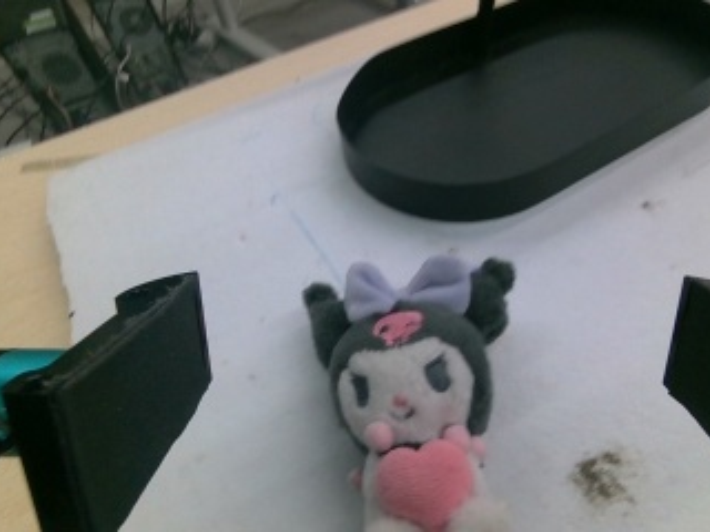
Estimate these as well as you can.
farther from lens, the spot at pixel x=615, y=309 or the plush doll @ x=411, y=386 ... spot at pixel x=615, y=309
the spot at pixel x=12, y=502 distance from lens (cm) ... 21.9
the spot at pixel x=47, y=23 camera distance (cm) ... 119.5
